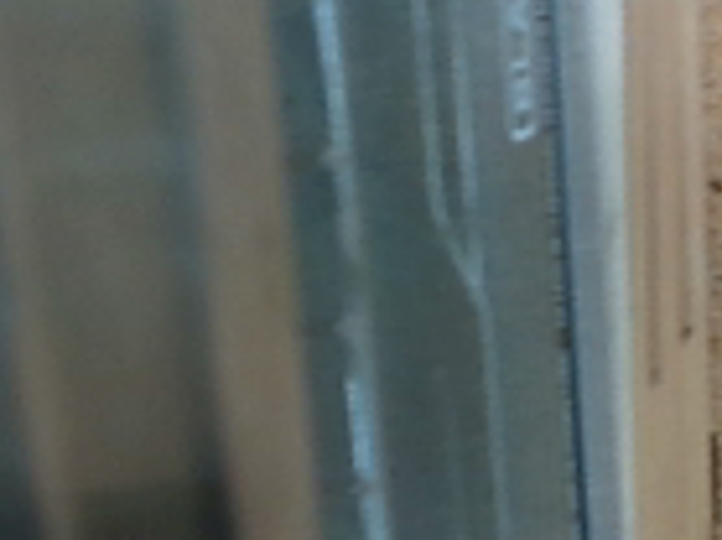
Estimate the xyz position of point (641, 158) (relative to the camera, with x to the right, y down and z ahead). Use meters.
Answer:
(0.041, -0.016, 0.232)

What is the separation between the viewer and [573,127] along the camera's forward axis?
0.698ft

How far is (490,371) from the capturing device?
0.688 feet

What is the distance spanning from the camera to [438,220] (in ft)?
0.668

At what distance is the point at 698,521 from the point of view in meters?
0.285

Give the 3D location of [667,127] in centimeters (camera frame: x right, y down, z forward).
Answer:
(4.9, -2.3, 25.2)

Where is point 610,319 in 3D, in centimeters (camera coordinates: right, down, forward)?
(3.5, 0.7, 22.3)

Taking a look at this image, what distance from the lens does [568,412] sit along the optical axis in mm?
218

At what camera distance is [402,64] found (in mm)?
199

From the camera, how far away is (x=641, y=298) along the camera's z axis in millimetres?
235

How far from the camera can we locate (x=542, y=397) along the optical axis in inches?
8.45

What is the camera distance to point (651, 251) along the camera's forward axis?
0.243 metres
